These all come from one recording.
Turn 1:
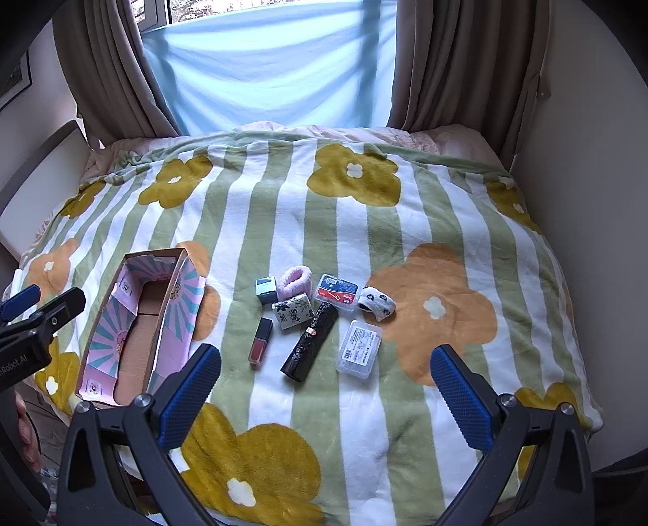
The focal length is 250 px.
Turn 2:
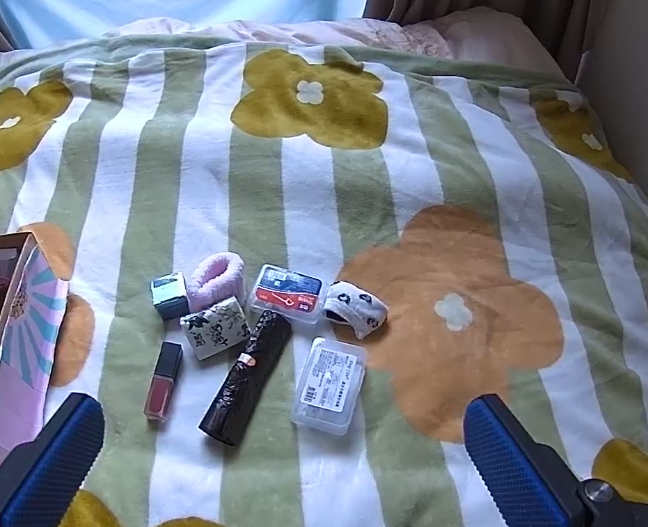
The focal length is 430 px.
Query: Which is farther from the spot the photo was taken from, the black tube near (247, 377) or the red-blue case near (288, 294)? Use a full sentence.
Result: Of the black tube near (247, 377) and the red-blue case near (288, 294), the camera is farther from the red-blue case.
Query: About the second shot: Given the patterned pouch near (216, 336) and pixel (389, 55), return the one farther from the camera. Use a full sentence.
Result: Checking the patterned pouch near (216, 336) against pixel (389, 55), the farther from the camera turns out to be pixel (389, 55).
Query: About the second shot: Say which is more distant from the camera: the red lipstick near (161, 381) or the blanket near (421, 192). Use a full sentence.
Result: Between the red lipstick near (161, 381) and the blanket near (421, 192), the one lying at greater depth is the blanket.
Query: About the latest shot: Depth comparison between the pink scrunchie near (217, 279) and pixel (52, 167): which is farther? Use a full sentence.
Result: Of the two, the pink scrunchie near (217, 279) and pixel (52, 167), the farther is pixel (52, 167).
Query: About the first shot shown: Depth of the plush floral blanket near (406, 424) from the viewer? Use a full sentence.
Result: In camera coordinates, the plush floral blanket near (406, 424) has a depth of 12.0 inches.
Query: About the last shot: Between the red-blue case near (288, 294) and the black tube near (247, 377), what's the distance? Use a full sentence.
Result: As the crow flies, the red-blue case near (288, 294) to the black tube near (247, 377) is 4.1 inches.
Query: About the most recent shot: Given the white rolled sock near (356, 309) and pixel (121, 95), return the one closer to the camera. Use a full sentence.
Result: The nearer to the camera, of the white rolled sock near (356, 309) and pixel (121, 95), is the white rolled sock near (356, 309).
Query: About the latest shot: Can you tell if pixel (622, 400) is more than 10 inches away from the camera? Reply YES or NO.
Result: YES
